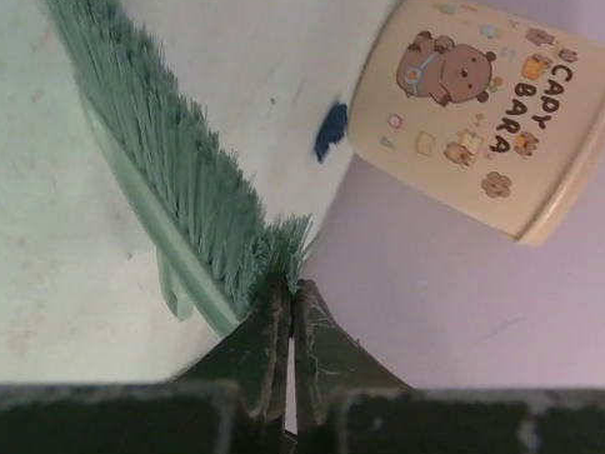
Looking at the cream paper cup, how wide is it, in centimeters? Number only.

24.7

